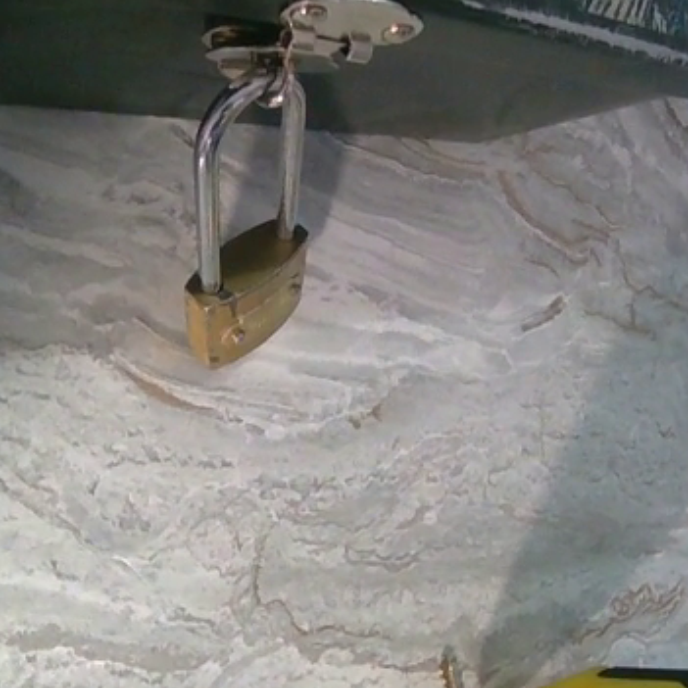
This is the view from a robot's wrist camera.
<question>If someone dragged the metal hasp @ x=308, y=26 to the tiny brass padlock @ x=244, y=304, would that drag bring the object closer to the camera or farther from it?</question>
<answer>farther</answer>
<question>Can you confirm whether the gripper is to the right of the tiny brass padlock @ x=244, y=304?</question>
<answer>Yes</answer>
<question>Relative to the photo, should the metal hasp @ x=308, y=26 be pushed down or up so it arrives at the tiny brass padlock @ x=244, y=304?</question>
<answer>down</answer>
